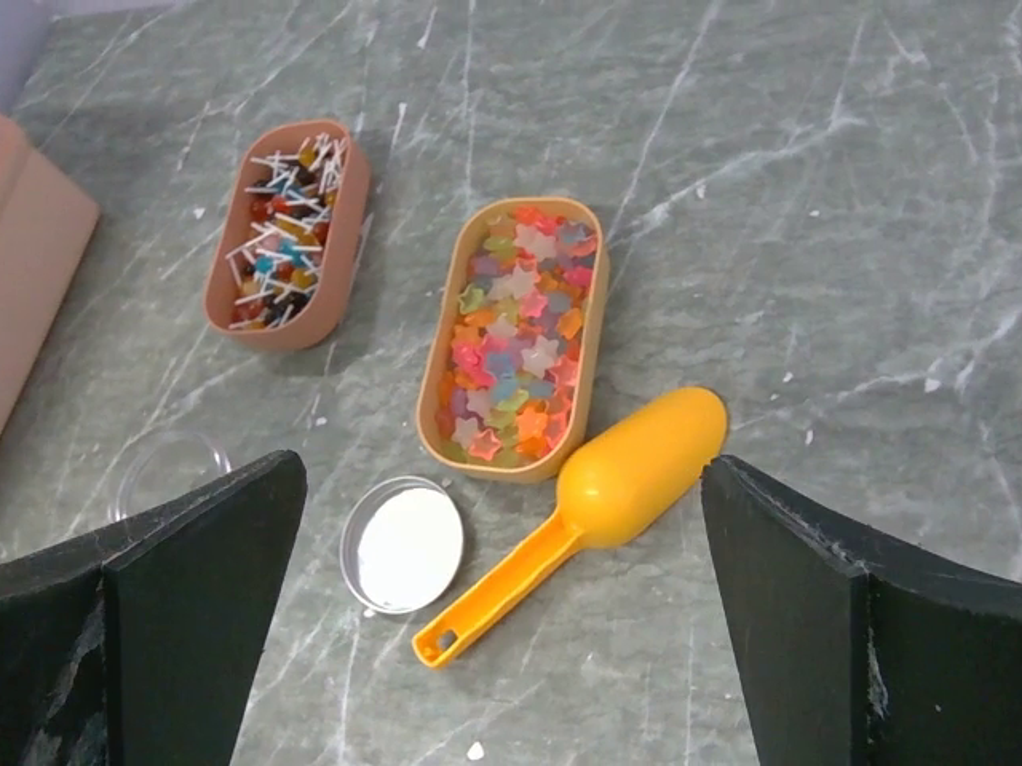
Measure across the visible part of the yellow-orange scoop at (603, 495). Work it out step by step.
Physical size: about 22.6 cm
Edges: (413, 637), (723, 406)
Size in pixels = sqrt((723 - 413)^2 + (637 - 406)^2) = 387 px
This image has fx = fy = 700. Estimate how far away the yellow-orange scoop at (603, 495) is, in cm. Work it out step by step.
Depth = focal length * physical size / size in pixels = 700 * 22.6 / 387 = 40.9 cm
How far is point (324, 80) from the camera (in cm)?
63.6
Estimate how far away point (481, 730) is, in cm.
39.6
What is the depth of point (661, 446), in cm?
39.9
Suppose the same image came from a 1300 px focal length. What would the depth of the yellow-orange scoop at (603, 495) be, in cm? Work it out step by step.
Depth = focal length * physical size / size in pixels = 1300 * 22.6 / 387 = 75.9 cm
